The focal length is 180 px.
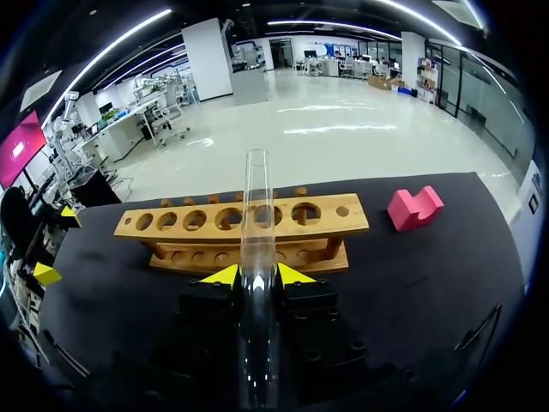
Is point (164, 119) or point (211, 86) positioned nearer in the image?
point (164, 119)

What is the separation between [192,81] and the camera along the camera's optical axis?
13.046 ft

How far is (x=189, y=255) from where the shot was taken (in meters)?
0.197

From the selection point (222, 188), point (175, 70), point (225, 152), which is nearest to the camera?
point (222, 188)

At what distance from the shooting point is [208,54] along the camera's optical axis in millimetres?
3296

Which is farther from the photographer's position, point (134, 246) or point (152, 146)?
point (152, 146)

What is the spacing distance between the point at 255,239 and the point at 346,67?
23.020 ft

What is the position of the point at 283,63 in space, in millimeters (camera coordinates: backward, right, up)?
(-5042, 700, 4787)

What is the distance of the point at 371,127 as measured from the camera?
2123mm

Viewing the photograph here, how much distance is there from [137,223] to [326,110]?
10.302ft

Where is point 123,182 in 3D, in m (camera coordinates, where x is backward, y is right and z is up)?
(-1.945, -1.917, 0.242)

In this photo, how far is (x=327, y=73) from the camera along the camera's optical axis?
4.639 metres

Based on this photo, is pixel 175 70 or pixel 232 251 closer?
pixel 232 251

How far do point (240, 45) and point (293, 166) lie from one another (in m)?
5.139

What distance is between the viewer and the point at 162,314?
0.153 metres

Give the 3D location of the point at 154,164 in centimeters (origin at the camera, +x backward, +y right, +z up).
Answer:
(-210.3, -146.6, 48.1)

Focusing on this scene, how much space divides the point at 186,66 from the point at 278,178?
5.021m

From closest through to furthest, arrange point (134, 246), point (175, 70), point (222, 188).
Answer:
point (134, 246) < point (222, 188) < point (175, 70)

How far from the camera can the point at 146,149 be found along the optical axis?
2.586m

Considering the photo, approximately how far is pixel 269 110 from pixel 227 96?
6.692 ft

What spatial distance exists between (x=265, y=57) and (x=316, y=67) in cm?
174.4

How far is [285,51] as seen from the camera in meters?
4.730

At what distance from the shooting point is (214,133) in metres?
2.455
